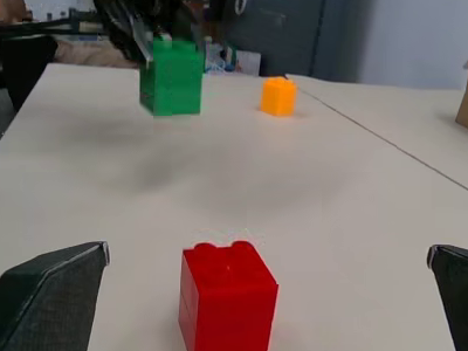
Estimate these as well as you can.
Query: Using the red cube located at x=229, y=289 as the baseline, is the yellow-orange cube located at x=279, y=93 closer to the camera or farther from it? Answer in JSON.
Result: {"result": "farther"}
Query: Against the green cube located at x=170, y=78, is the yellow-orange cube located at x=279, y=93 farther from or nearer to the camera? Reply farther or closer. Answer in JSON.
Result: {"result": "farther"}
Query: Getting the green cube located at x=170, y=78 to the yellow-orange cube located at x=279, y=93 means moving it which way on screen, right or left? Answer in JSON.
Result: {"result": "right"}
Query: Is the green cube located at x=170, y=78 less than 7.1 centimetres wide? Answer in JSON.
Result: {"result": true}
